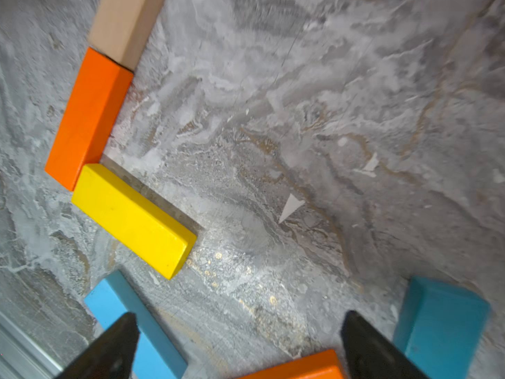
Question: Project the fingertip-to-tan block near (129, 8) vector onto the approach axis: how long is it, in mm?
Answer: about 109 mm

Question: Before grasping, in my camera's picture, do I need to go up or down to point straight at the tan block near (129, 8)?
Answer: up

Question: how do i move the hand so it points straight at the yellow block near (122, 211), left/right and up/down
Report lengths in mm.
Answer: 81 mm left; 9 mm up

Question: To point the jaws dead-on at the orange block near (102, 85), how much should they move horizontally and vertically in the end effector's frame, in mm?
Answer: 92 mm left; 80 mm up

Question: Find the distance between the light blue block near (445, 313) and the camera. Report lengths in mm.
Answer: about 117 mm

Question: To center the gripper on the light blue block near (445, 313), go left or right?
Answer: right

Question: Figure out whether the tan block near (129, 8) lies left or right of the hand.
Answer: left

